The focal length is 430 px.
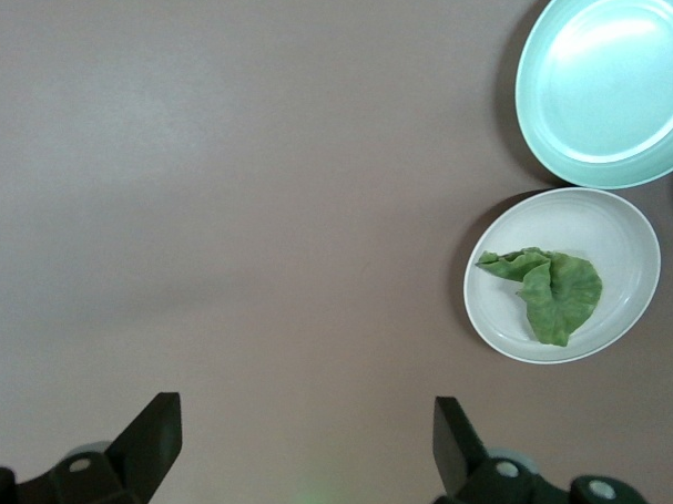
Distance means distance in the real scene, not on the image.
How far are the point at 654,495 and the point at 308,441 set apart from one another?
1.521 feet

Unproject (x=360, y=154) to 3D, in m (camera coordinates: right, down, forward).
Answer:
(0.024, -0.098, 0.431)

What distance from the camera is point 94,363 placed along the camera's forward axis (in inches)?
20.65

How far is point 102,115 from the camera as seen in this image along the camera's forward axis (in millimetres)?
425

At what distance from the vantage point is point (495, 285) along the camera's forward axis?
46.8 cm

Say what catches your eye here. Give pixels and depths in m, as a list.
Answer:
- lettuce (548, 289): 0.442 m

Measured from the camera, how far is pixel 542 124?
40.7 centimetres

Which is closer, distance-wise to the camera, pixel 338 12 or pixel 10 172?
pixel 338 12

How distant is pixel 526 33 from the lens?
391 millimetres

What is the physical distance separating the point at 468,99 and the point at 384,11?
11.2cm

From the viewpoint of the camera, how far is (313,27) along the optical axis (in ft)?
1.293

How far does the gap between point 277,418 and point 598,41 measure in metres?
0.532

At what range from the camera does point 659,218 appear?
445 millimetres

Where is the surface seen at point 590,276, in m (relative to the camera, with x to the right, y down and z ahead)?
(0.272, 0.026, 0.457)

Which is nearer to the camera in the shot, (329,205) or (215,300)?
(329,205)

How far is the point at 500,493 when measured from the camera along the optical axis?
95 millimetres

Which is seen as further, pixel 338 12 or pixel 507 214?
pixel 507 214

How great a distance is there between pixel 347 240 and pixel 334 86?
15.5cm
